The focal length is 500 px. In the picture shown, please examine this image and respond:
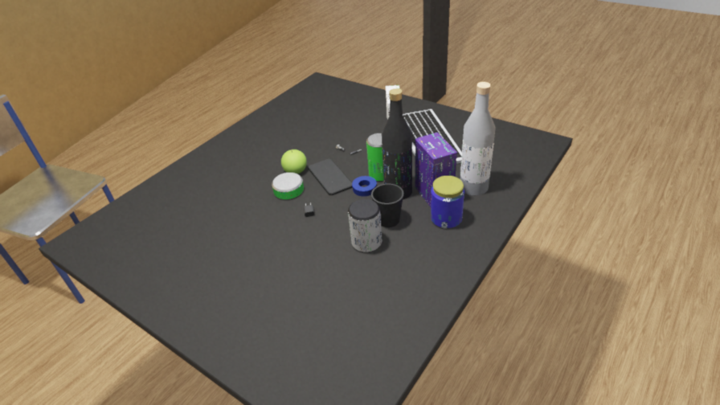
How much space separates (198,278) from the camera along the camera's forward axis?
1.159 m

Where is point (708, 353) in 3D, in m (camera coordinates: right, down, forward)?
(1.366, 0.594, 1.942)

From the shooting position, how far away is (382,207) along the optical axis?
1.193 m

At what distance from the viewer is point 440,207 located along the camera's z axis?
3.886 feet

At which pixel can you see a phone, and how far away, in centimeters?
(330,177), 140.9 centimeters

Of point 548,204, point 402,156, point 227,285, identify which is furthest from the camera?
point 548,204

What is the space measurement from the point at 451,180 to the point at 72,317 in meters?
2.011

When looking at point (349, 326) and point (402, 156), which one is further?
point (402, 156)

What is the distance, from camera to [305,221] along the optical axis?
1.285 m

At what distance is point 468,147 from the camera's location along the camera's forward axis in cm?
123.1

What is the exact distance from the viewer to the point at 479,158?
1238 millimetres

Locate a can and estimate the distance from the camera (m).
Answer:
(365, 225), 1.123 m

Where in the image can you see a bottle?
(478, 145)

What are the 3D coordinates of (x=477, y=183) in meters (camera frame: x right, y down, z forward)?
(0.306, -0.049, 1.289)

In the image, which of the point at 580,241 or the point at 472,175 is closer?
the point at 472,175

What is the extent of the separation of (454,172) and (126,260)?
2.756ft

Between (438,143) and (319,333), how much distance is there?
54.4 cm

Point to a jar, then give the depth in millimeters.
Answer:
(447, 202), 1166 millimeters

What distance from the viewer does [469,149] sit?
1232mm

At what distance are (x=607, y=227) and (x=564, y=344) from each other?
78.6 centimetres

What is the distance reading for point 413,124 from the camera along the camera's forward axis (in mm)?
1574
